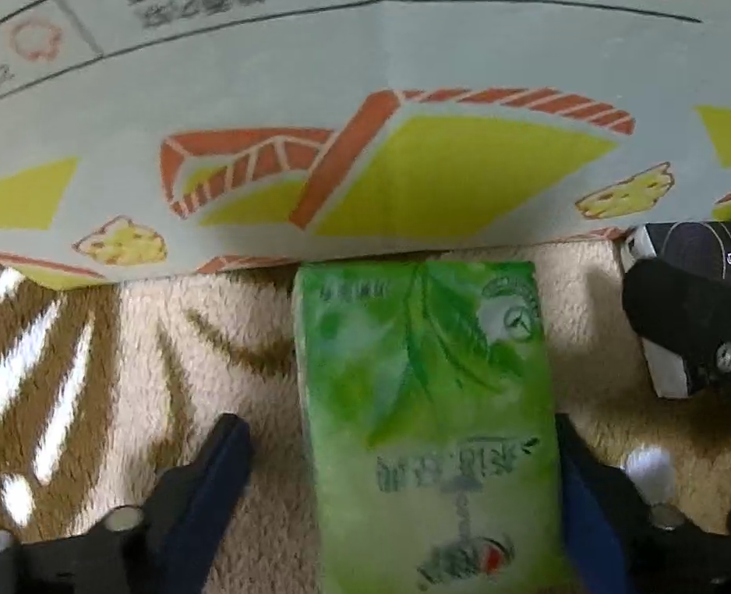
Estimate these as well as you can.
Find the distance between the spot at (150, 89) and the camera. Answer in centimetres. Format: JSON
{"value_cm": 6.1}
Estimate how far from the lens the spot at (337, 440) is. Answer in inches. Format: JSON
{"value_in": 3.5}
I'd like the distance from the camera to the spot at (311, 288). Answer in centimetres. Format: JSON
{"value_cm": 9.3}
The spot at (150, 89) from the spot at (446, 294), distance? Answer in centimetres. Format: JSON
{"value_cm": 6.6}
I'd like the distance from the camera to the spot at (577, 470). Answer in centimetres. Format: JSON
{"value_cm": 8.5}
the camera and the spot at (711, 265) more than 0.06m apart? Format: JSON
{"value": true}
